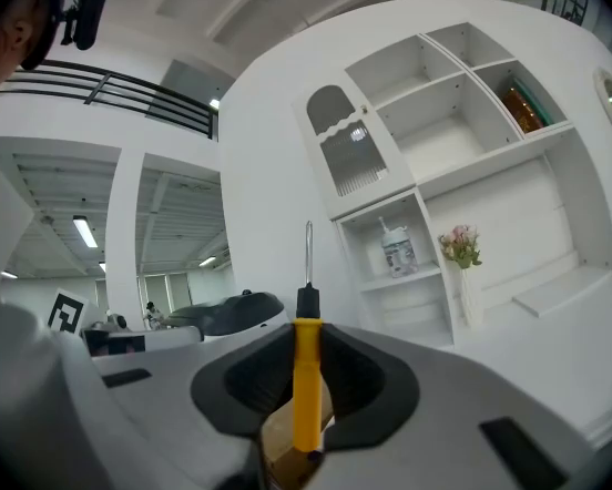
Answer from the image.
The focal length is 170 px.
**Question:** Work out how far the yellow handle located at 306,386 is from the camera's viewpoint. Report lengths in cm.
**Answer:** 9.8 cm

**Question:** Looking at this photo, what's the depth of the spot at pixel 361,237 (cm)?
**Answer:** 73.4 cm

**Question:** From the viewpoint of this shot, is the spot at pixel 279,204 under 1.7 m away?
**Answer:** yes

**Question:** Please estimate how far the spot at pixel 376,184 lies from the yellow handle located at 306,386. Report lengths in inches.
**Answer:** 20.8 in

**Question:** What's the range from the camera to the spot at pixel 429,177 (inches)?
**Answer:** 15.9 in

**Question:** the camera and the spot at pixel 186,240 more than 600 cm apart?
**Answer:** no

